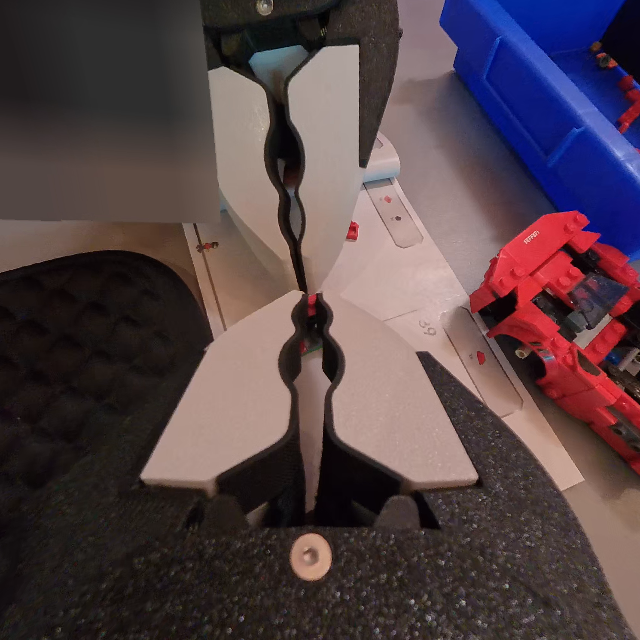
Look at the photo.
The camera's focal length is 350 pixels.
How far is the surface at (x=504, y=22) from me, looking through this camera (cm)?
I'd estimate 19.5 cm.

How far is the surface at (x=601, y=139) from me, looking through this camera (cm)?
I'd estimate 15.8 cm.

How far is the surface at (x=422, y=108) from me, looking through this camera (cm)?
I'd estimate 24.0 cm.

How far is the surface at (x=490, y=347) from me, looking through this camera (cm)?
I'd estimate 16.7 cm.

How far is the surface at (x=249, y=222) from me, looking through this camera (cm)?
I'd estimate 14.0 cm.

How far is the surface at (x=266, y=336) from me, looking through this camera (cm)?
I'd estimate 10.0 cm.

